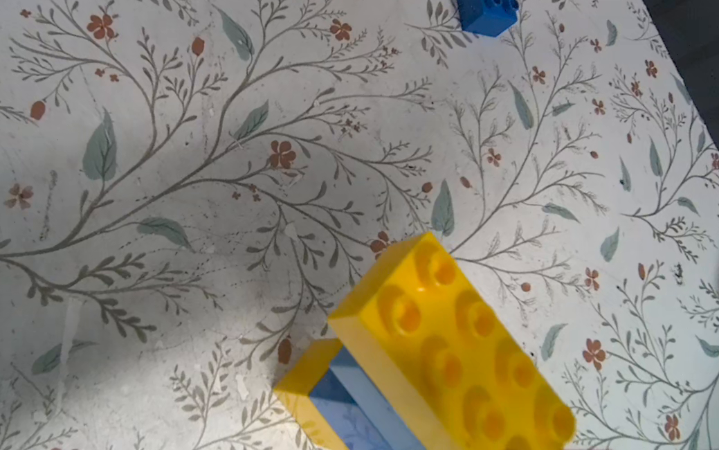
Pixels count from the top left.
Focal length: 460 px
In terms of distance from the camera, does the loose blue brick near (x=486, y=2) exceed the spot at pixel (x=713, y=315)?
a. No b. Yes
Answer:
a
